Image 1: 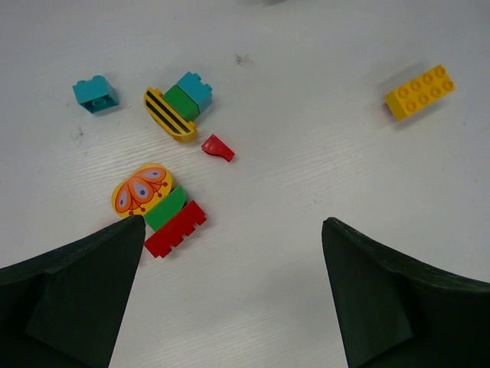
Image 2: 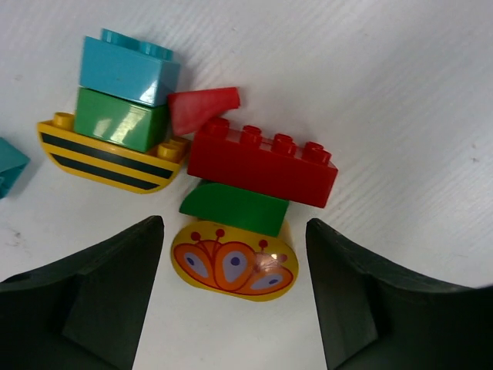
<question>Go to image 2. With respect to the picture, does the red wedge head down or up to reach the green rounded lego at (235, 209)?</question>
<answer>down</answer>
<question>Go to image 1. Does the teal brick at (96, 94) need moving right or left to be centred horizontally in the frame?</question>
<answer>right</answer>
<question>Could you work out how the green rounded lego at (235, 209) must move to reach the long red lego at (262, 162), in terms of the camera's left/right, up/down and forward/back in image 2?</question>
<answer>right: 1.2cm, up: 2.1cm, back: 0.7cm</answer>
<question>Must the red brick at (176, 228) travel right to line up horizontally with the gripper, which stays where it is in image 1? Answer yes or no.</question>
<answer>yes</answer>
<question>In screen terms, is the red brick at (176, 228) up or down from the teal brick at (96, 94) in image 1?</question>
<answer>down</answer>
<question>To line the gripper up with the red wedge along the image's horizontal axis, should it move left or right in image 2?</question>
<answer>left</answer>
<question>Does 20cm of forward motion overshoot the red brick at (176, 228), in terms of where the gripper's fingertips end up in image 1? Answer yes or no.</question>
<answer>yes</answer>
